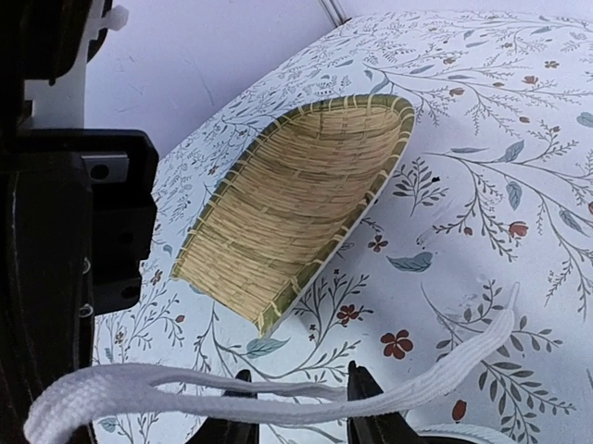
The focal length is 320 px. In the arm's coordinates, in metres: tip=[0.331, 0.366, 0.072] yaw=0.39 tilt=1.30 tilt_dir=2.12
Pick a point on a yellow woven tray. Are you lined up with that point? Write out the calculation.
Yellow woven tray: at (293, 196)
Going straight down, the gripper lands at: (365, 411)
Error right in the image ≈ -0.033 m
Error up in the image ≈ 0.172 m
Image right, in the arm's axes = (cos(yaw), sin(yaw)) = (cos(0.39), sin(0.39)) = (0.925, 0.380)
Image up, in the arm's axes = (-sin(yaw), cos(yaw)) = (-0.380, 0.925)
Move = error right * image right + error up * image up = -0.033 * (0.925, 0.380) + 0.172 * (-0.380, 0.925) = (-0.096, 0.147) m
Target = tip + move = (0.331, 0.366) + (-0.096, 0.147) = (0.235, 0.513) m
Distance to move = sqrt((-0.096)^2 + 0.147^2) = 0.176 m
Lined up (within 0.02 m)? 0.176 >= 0.02, so no
